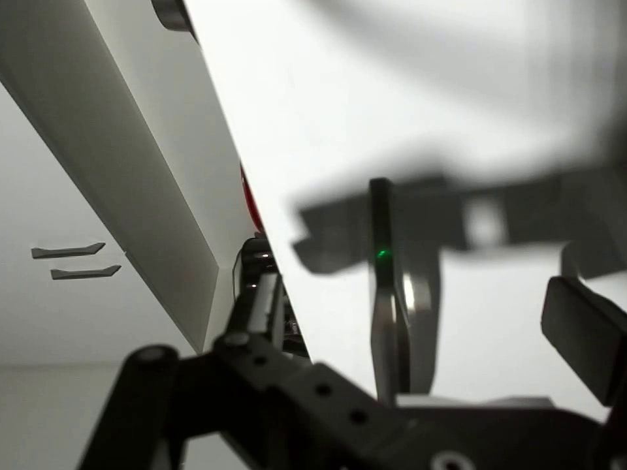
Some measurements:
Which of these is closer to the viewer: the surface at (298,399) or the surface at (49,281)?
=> The surface at (298,399)
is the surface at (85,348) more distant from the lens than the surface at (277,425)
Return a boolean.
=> True
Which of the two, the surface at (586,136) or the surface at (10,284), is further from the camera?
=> The surface at (10,284)
